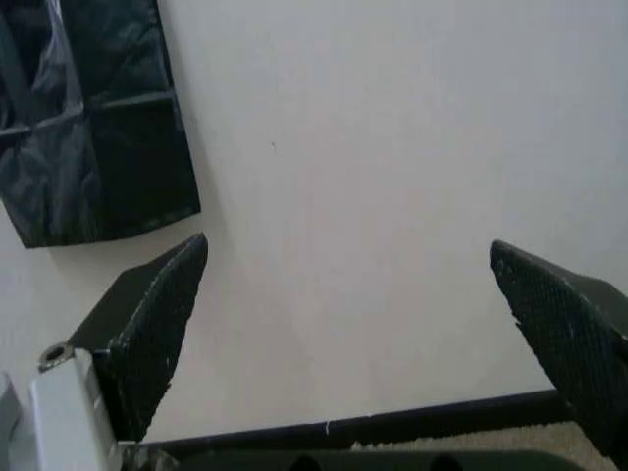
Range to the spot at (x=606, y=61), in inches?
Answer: I'd estimate 13.6 inches.
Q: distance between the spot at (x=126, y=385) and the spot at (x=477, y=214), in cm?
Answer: Around 43.8 centimetres.
